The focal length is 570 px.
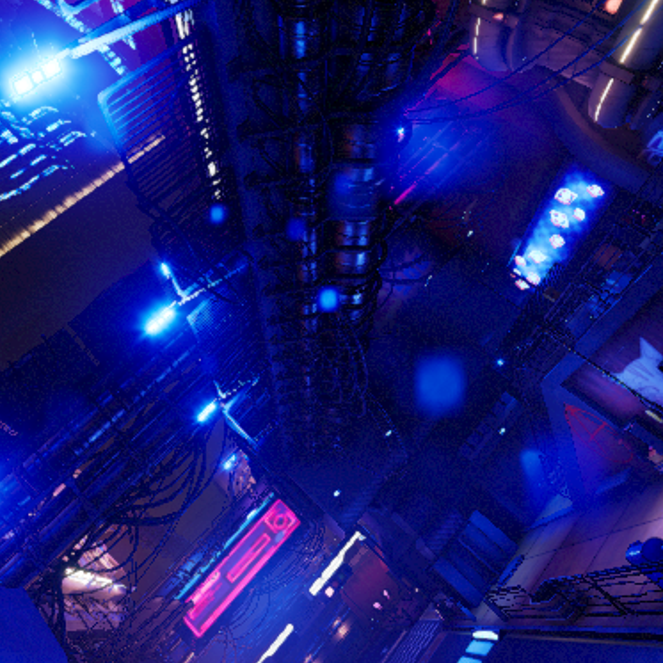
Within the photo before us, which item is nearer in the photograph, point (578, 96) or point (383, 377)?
point (578, 96)

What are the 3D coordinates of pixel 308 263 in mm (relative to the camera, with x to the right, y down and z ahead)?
(-704, -1952, 15750)

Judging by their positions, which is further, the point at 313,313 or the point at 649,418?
the point at 649,418

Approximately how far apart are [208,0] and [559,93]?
2678cm

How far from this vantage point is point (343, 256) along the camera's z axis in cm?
1616

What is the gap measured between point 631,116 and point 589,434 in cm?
1155

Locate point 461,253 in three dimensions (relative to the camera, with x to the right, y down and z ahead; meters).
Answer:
(9.05, -5.86, 41.64)

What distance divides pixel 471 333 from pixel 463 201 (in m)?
8.95

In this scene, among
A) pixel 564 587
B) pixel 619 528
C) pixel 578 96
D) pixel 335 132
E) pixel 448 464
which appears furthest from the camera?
pixel 448 464

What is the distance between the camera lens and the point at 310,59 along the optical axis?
9382mm

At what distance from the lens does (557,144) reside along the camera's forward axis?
3137 cm

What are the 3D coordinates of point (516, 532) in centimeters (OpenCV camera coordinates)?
(1033, 1119, 3640)

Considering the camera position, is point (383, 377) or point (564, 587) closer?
point (564, 587)

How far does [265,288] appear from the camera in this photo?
54.0ft

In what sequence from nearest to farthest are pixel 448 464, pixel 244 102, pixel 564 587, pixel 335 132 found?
pixel 244 102, pixel 335 132, pixel 564 587, pixel 448 464

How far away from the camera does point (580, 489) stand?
26934 millimetres

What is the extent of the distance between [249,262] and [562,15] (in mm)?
12981

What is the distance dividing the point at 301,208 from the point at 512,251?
29566 mm

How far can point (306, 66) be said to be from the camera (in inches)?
372

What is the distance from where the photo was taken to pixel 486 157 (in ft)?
115

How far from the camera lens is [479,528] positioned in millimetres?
34794

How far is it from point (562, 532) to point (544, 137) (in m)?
19.8

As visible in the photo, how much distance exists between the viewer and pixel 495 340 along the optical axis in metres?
39.7
